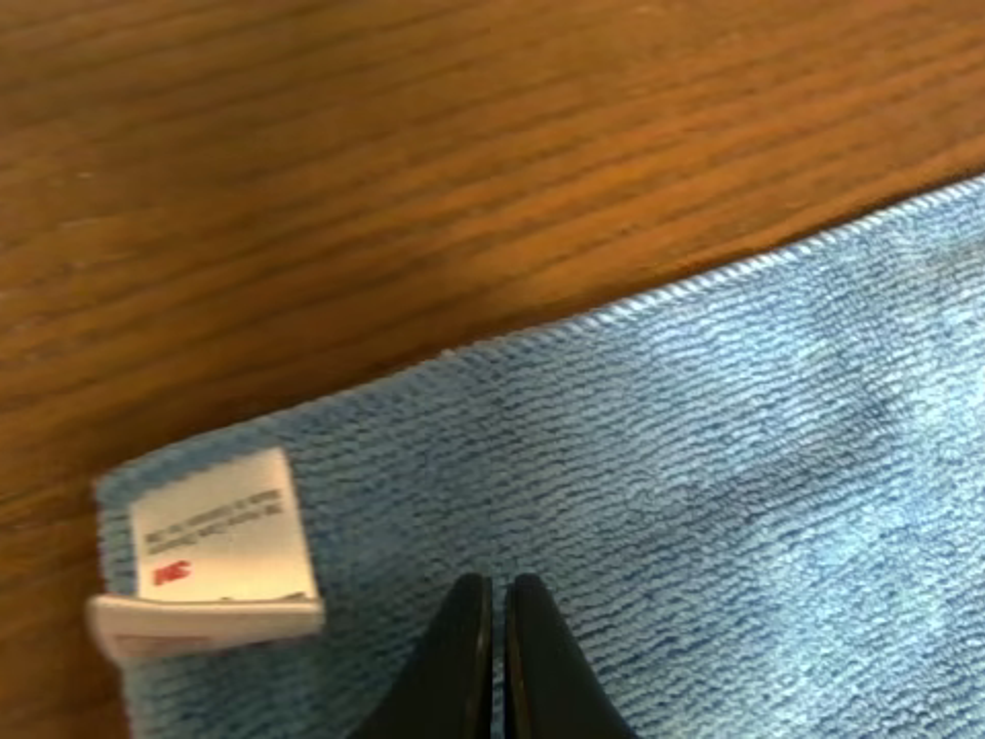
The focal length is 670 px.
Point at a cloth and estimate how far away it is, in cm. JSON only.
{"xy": [803, 460], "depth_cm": 11.3}
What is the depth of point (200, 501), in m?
0.096
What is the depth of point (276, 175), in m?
0.113
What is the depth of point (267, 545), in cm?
9.4
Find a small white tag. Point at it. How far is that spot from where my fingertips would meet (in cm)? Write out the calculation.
Where the fingertips would meet: pixel (489, 607), depth ≈ 9.5 cm
Small white tag: pixel (224, 565), depth ≈ 9.2 cm
Forward = object depth - fingertip depth = 9.2 - 9.5 = -0.3 cm
Right of the fingertips ≈ -3.7 cm
Down from the fingertips ≈ -0.7 cm
Straight-line distance = √(forward² + right² + down²) = √((-0.3)² + (-3.7)² + (-0.7)²) = 3.8 cm
